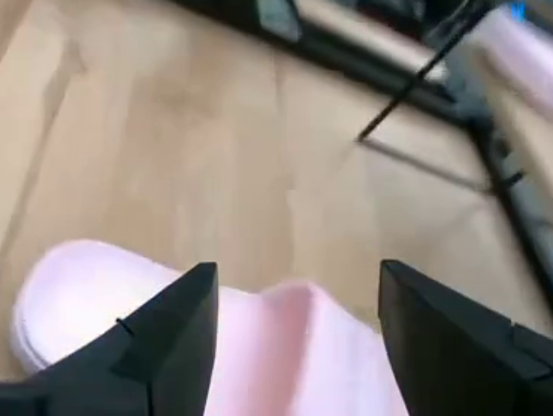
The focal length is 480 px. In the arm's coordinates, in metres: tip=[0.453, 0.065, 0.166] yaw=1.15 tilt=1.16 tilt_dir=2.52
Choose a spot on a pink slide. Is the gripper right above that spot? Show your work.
Pink slide: at (305, 407)
Where the gripper would land: below the image
Offset right in the image ≈ 0.077 m
Offset up in the image ≈ 0.024 m
Image right, in the arm's axes = (cos(yaw), sin(yaw)) = (cos(1.15), sin(1.15)) = (0.408, 0.913)
Image up, in the arm's axes = (-sin(yaw), cos(yaw)) = (-0.913, 0.408)
Move = offset right · image right + offset up · image up = 0.077 · (0.408, 0.913) + 0.024 · (-0.913, 0.408) = (0.010, 0.080) m
Target = tip + move = (0.453, 0.065) + (0.010, 0.080) = (0.463, 0.145) m
Length of the move = √(0.010² + 0.080²) = 0.081 m
Lined up (within 0.02 m)? 0.081 ≥ 0.02, so no
